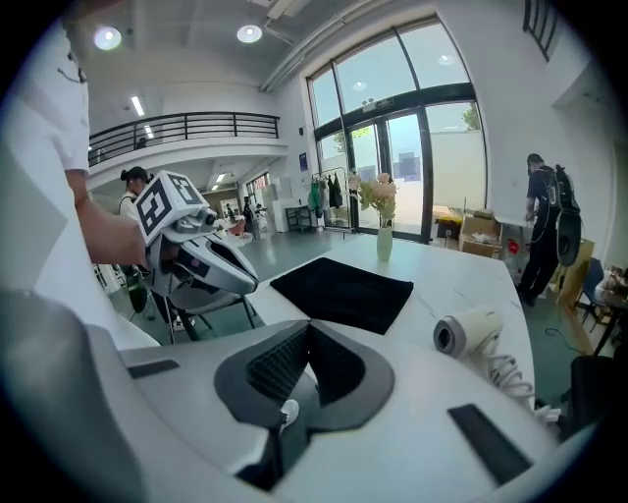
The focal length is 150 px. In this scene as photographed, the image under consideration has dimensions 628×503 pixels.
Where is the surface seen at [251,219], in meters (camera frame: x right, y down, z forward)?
(-1.938, -0.874, 4.580)

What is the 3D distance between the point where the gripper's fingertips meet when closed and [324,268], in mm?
404

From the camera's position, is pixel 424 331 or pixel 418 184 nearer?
pixel 424 331

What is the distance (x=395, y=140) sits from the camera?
7.256 ft

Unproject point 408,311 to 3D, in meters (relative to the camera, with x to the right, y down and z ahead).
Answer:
(0.216, 0.145, 0.280)

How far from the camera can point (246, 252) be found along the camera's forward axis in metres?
3.221

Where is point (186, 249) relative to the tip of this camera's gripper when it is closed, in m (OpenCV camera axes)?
(-0.136, -0.050, 0.035)

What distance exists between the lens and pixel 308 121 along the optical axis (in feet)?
10.502

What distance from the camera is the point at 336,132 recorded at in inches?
117.64

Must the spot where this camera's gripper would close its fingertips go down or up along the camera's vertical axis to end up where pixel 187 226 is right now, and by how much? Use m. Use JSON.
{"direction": "up", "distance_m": 0.078}

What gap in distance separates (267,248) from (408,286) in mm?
3253

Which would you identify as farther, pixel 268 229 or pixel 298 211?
pixel 268 229

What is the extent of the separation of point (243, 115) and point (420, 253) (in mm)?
4974

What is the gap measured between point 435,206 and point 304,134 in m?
3.426

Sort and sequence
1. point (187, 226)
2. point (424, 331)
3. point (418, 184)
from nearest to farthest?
point (187, 226) < point (424, 331) < point (418, 184)

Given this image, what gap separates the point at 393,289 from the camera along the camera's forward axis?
13.69 inches

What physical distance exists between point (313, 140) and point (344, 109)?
1120 millimetres

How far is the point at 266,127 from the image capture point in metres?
3.575

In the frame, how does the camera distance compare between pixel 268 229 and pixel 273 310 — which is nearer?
pixel 273 310

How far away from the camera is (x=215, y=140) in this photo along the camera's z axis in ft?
8.585

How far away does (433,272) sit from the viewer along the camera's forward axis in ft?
1.288

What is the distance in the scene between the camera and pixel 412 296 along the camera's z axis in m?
0.322

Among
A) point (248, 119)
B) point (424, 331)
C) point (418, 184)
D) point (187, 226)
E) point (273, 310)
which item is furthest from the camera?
point (248, 119)

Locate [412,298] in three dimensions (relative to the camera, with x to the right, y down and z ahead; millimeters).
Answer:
(250, 128, 315)

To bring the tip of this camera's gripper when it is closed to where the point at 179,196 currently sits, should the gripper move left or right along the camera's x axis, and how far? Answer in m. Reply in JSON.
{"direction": "left", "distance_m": 0.152}

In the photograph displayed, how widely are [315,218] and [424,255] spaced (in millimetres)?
3661

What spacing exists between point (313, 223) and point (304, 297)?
3.837 metres
